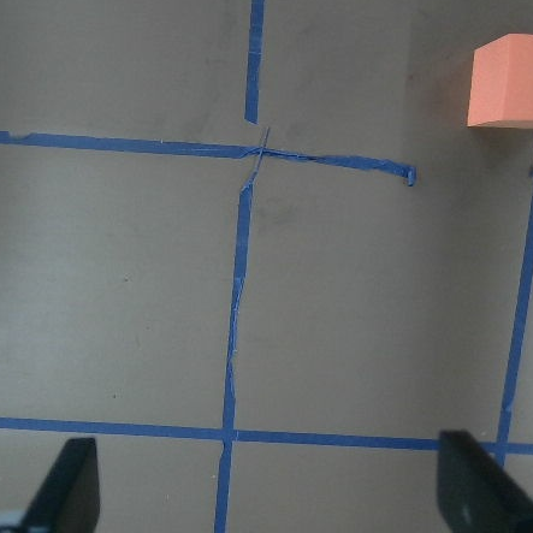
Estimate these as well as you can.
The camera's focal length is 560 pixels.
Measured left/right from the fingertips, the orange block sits 8 in to the right.
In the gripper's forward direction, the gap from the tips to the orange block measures 9 in.
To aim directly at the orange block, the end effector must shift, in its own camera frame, up.
